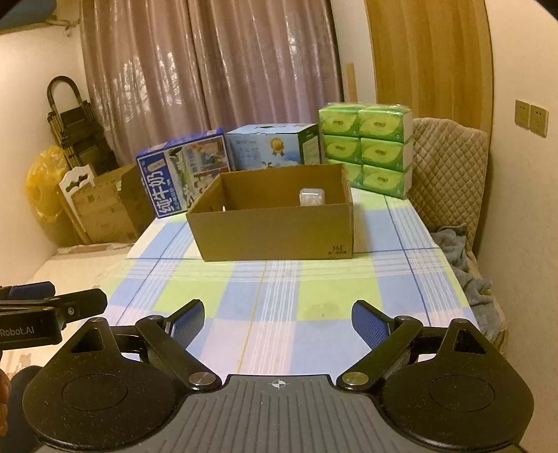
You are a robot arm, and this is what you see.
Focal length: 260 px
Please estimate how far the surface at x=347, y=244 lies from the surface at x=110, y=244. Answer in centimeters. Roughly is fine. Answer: About 132 cm
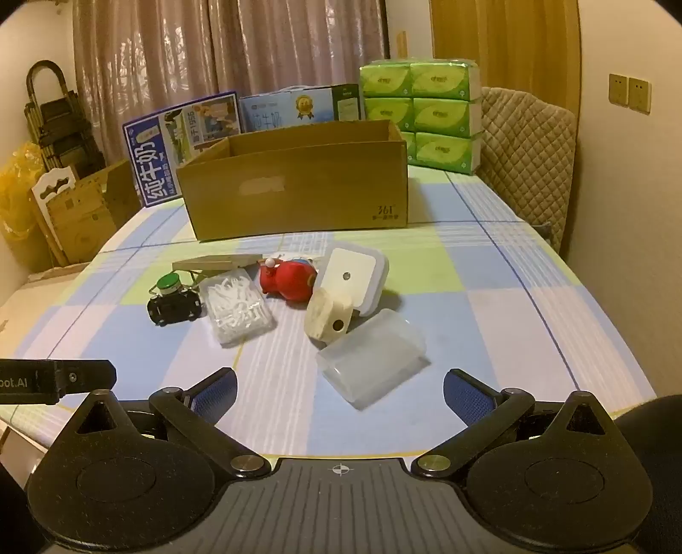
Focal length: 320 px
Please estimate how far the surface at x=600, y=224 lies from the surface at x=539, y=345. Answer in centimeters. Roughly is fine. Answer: About 78 cm
